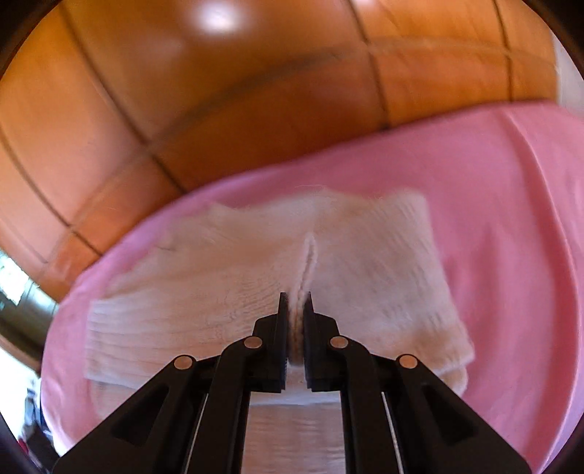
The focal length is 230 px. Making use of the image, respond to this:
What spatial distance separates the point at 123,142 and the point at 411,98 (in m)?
0.487

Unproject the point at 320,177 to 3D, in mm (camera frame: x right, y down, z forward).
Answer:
(35, -85, 269)

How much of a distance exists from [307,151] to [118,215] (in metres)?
0.427

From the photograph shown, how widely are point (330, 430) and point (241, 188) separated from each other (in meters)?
0.322

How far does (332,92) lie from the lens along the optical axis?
0.269m

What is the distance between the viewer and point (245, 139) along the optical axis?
32.0 centimetres

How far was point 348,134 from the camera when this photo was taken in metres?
0.322

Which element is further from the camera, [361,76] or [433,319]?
[361,76]

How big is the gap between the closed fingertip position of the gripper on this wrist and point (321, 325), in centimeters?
4.0

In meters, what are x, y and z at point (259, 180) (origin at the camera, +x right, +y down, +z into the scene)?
(-0.049, -0.099, 0.325)

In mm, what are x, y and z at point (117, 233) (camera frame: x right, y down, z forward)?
(-426, -33, 431)

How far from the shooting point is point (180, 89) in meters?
0.240

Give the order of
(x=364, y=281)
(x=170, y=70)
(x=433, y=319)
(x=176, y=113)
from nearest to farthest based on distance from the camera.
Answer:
(x=433, y=319), (x=364, y=281), (x=170, y=70), (x=176, y=113)

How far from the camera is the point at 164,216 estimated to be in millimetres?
358

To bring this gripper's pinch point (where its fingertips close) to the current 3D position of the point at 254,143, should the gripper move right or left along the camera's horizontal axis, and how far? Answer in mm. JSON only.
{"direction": "left", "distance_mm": 61}

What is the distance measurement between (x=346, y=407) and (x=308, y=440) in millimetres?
109

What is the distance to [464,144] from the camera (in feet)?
0.683

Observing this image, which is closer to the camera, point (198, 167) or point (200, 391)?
point (200, 391)

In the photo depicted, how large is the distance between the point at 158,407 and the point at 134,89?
0.390 m

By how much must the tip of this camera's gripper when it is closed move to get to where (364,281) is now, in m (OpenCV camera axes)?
(0.050, -0.012, 0.022)

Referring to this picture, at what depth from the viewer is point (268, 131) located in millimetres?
314

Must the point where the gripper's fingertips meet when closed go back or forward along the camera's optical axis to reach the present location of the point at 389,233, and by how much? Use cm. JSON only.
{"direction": "forward", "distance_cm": 3.2}

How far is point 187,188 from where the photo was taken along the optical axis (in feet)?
1.232

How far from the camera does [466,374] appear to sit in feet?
0.283

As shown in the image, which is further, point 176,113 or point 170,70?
point 176,113

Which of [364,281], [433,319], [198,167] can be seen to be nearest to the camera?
[433,319]

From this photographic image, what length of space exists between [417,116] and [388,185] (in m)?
0.201
